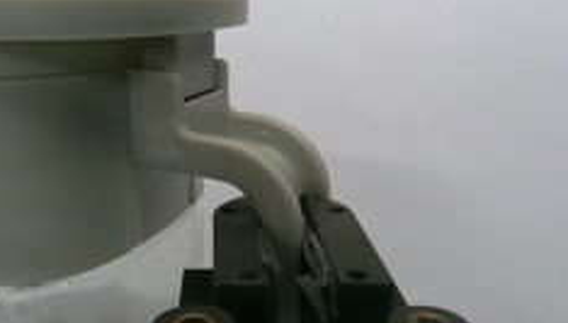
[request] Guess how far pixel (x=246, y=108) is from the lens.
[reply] 28.1 cm
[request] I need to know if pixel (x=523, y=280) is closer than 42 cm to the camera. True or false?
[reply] true
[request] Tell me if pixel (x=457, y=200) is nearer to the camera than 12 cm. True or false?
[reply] false
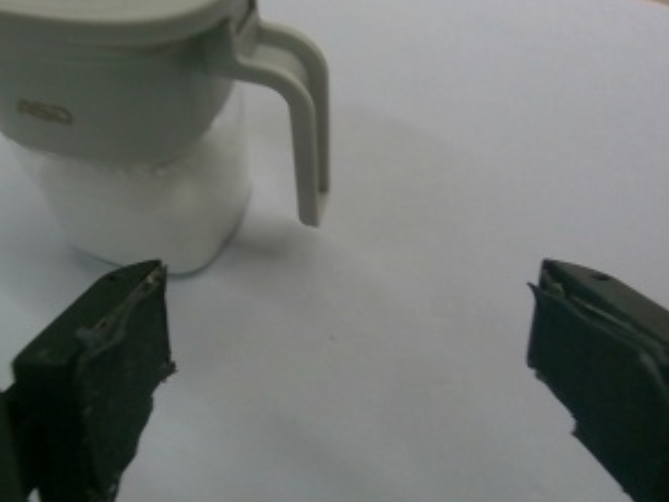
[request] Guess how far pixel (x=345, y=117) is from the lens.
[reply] 26.9 cm
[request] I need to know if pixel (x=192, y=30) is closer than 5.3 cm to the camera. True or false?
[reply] false
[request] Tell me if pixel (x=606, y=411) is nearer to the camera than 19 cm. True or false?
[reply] true
